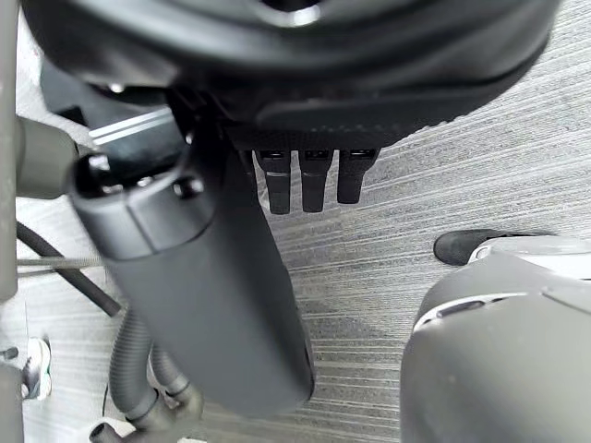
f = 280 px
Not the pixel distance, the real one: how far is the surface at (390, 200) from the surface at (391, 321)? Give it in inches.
Around 10.3 inches, point to point.
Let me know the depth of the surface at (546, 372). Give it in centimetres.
Approximately 9.2 centimetres.
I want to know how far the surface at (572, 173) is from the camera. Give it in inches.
Depth: 18.6 inches.
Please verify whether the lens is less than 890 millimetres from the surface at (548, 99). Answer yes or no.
yes
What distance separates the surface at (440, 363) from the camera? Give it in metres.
It's 0.112 metres away.
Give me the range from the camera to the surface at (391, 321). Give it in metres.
0.599 metres.
